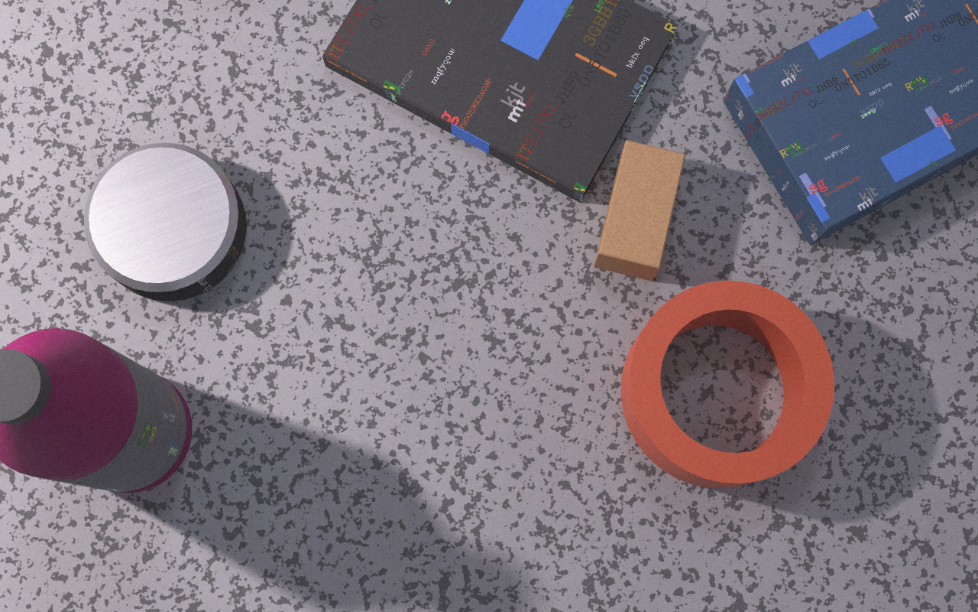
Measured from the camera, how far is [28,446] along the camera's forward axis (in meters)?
0.561

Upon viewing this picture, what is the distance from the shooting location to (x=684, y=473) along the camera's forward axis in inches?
26.83

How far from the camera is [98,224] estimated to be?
27.86 inches

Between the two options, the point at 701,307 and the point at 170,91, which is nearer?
the point at 701,307

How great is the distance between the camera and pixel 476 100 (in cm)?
74.2

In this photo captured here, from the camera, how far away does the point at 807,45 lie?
0.728 m

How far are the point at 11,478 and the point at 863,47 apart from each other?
0.533 metres

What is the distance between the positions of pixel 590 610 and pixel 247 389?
22.6cm

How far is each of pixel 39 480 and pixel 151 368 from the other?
8.6 cm

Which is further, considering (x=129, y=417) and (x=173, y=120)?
(x=173, y=120)

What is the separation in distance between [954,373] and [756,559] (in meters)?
0.155

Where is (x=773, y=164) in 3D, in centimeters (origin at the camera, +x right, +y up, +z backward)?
(16.2, 8.0, -73.3)

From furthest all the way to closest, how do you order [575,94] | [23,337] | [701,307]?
[575,94] > [701,307] > [23,337]

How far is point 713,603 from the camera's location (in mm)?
705

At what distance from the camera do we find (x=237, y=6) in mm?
770

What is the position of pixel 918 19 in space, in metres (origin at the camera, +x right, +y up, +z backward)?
(0.243, 0.162, -0.731)

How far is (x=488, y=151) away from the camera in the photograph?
2.454 ft

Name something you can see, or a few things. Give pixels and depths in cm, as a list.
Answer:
- can [165,222]: 70.8 cm
- bottle [88,414]: 56.8 cm
